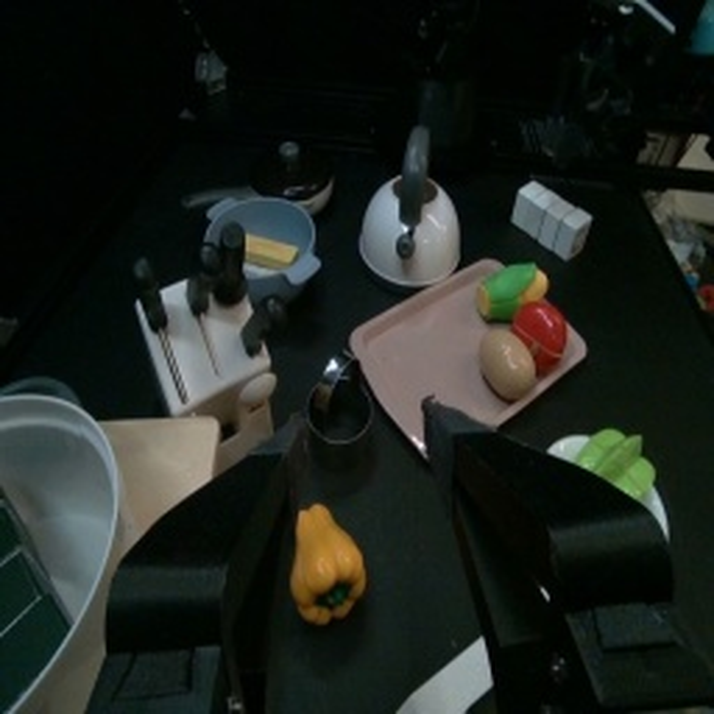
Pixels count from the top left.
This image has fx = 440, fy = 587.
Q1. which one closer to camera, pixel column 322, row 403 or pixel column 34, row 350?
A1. Pixel column 322, row 403

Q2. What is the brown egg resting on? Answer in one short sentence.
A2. The brown egg is resting on a pink tray.

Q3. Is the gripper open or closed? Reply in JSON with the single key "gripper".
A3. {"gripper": "open"}

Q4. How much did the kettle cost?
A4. The photo can't show what the kettle cost, so I can't tell.

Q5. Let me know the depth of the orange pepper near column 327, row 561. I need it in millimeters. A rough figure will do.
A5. 318 millimetres

